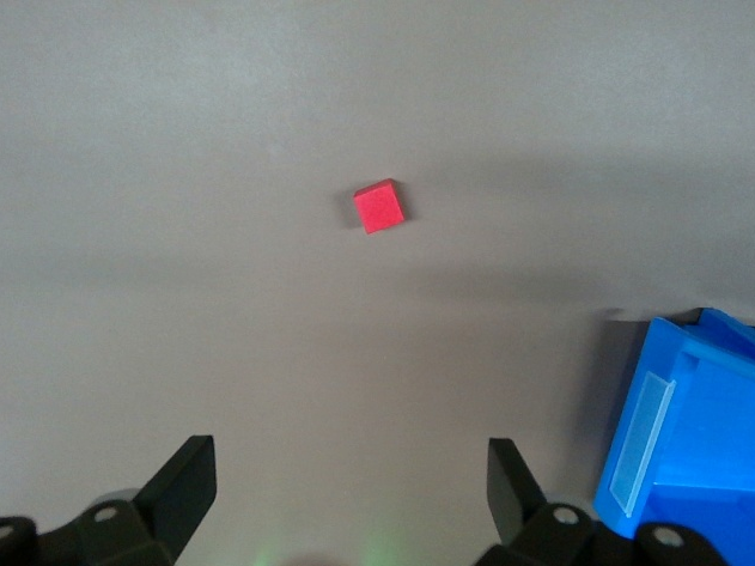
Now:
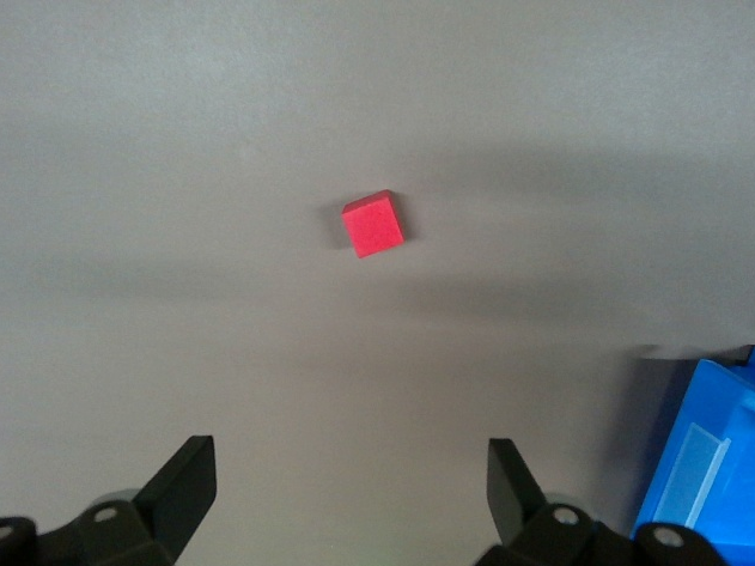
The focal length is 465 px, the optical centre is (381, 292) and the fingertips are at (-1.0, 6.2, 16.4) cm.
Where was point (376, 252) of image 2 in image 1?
[381, 229]
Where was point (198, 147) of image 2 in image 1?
[234, 146]
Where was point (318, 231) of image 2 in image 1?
[332, 213]
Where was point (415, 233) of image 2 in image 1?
[414, 214]
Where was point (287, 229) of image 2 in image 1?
[307, 212]
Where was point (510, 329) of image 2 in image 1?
[496, 301]
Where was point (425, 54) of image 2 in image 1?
[421, 68]
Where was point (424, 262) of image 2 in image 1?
[422, 238]
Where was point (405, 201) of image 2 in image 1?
[405, 188]
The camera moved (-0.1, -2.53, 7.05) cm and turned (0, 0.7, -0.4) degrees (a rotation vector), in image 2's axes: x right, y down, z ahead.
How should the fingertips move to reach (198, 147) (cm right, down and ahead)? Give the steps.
Same point in image 1: (234, 146)
Lens distortion: small
With the camera's turn undone = (234, 146) rotated by (0, -0.7, 0.4) degrees = (229, 144)
Disparity in x = 229 − 198 = 31 px
Pixels from centre = 229 − 381 = -152 px
Depth = (focal length × move right − pixels from centre × move ahead) ÷ disparity = (465 × (-0.1) − (-152) × 7.05) ÷ 31 = (-46.5 − (-1071.6)) ÷ 31 = 1025.1 ÷ 31 = 33.1 cm
Right of the camera ≈ -13.2 cm
Down from the camera ≈ -10.4 cm
From the fingertips = (right, down, depth) − fingertips = (-13.2, -10.4, 33.1) − (-1.0, 6.2, 16.4) = (-12.2, -16.6, 16.7) cm
Between the fingers? no
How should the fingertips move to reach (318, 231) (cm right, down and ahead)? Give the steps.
Same point in image 1: (332, 213)
Lens distortion: small
With the camera's turn undone = (332, 213) rotated by (0, -0.7, 0.4) degrees = (327, 213)
Disparity in y = 213 − 231 = -18 px
Pixels from centre = 213 − 292 = -79 px
Depth = (focal length × move down − pixels from centre × move ahead) ÷ disparity = (465 × (-2.53) − (-79) × 7.05) ÷ (-18) = (-1176.45 − (-556.95)) ÷ (-18) = -619.5 ÷ (-18) = 34.4 cm
Right of the camera = (x − centre x) × depth ÷ focal length = (318 − 381) × 34.4 ÷ 465 = -4.7 cm
Down from the camera = (y − centre y) × depth ÷ focal length = (231 − 292) × 34.4 ÷ 465 = -4.5 cm
From the fingertips = (right, down, depth) − fingertips = (-4.7, -4.5, 34.4) − (-1.0, 6.2, 16.4) = (-3.7, -10.7, 18.0) cm
Between the fingers? no
